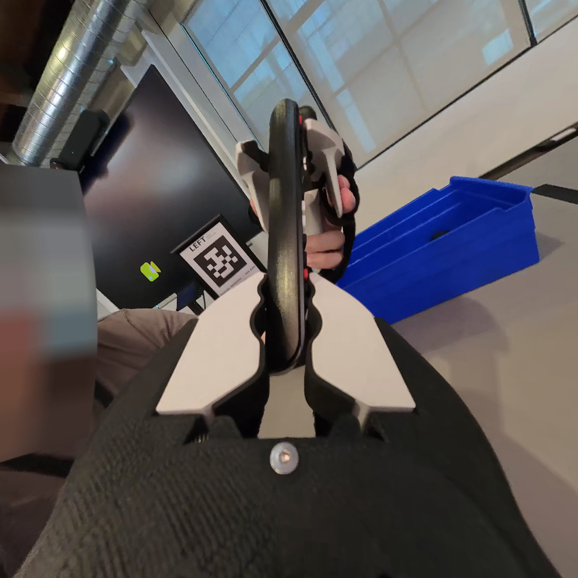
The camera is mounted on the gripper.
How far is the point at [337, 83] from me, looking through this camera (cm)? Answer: Roughly 228.8 cm.
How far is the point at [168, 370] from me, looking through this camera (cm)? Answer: Roughly 7.4 cm.
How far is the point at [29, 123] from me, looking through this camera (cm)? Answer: Roughly 219.8 cm.
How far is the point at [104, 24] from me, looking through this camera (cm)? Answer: Roughly 179.7 cm.
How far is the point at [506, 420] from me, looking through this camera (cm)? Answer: Roughly 20.7 cm.
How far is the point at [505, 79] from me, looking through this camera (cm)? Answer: Roughly 199.5 cm.
